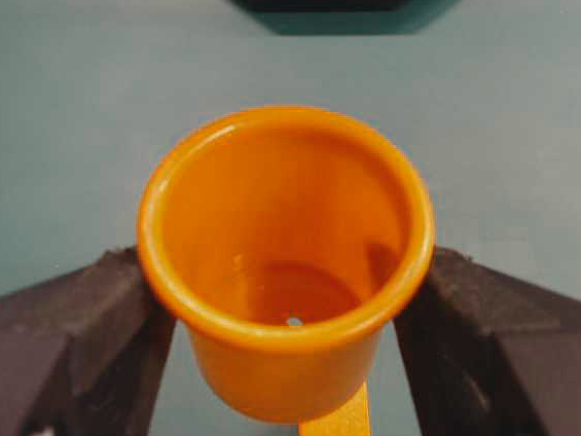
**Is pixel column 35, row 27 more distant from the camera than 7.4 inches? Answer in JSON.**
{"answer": true}

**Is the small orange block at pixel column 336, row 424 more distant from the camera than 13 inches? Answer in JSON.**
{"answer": false}

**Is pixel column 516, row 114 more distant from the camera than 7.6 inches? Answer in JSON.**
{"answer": true}

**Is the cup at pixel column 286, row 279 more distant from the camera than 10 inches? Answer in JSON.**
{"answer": false}

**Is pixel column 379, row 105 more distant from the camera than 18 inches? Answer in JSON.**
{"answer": false}

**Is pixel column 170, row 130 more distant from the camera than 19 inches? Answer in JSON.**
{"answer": false}

